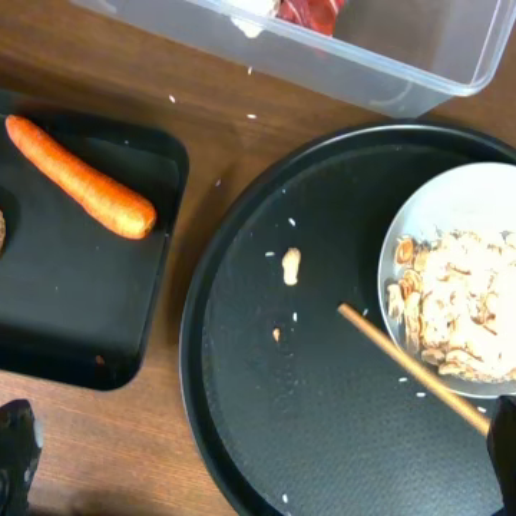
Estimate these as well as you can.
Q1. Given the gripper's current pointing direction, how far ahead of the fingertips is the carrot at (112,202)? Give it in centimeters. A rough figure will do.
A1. ~24 centimeters

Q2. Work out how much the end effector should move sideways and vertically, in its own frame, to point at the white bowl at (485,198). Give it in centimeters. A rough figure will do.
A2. right: 18 centimeters, then down: 5 centimeters

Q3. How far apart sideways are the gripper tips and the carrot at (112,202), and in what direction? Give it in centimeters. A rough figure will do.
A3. left: 11 centimeters

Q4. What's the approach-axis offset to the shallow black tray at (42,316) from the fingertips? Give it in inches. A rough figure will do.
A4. ~9 inches

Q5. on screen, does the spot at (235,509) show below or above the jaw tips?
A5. below

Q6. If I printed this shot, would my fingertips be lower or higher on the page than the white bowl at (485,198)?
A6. lower

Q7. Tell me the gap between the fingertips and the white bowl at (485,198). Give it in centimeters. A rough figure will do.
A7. ~35 centimeters

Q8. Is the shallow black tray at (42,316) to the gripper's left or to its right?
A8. left

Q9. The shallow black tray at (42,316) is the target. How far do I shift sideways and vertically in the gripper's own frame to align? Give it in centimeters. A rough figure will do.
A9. left: 17 centimeters, then down: 12 centimeters

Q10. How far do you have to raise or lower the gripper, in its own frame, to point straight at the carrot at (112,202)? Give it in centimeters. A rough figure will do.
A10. down: 4 centimeters

